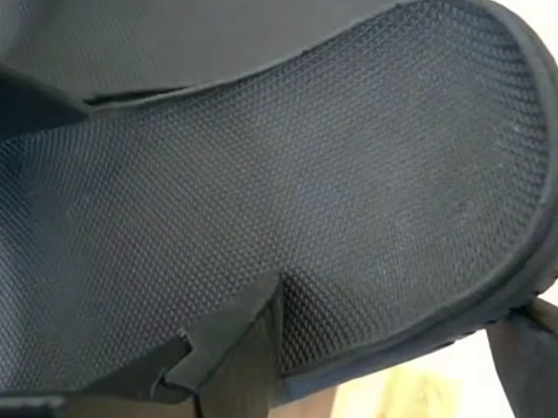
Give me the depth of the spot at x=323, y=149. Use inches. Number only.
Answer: 4.5
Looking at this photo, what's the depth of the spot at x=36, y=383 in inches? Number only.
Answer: 4.7
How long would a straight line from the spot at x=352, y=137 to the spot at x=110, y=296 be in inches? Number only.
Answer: 2.8
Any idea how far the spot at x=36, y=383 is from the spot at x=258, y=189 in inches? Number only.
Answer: 2.8
